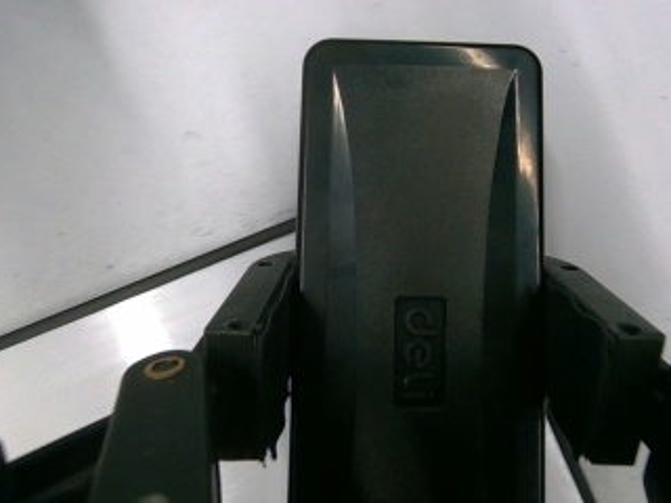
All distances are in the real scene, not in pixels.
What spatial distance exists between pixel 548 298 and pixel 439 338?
20 mm

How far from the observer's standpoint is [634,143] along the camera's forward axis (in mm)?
126

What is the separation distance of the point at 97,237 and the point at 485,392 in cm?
10.2

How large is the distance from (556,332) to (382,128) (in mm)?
45

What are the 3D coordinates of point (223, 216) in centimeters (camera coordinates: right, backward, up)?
(-2.9, -12.2, 0.9)

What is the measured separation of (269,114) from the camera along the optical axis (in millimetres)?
125

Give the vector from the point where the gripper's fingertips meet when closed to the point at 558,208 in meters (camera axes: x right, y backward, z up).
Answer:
(0.047, -0.013, 0.021)

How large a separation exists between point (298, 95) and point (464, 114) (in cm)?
6.1

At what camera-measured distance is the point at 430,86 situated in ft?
0.260

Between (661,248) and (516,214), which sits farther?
(661,248)

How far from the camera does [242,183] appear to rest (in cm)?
12.3

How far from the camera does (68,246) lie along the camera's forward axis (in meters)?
0.121

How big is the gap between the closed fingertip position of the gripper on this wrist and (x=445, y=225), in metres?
0.037

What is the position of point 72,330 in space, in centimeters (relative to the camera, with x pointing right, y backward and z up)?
(-6.5, -11.7, -2.0)

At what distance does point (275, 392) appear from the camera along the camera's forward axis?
0.236 feet

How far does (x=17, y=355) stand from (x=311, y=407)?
8.4 cm

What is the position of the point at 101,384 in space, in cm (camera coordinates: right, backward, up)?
(-5.8, -11.6, -3.3)

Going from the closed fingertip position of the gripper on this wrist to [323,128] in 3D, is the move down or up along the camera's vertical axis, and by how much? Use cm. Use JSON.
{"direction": "up", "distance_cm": 3.0}

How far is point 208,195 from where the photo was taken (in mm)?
123

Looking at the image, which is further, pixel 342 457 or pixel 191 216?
pixel 191 216

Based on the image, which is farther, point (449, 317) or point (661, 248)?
point (661, 248)

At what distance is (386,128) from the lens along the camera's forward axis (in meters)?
0.079

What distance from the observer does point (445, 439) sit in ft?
0.244

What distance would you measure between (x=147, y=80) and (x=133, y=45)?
0.036 ft

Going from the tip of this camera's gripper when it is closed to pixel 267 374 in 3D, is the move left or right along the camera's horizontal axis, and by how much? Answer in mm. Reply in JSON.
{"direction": "left", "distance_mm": 26}
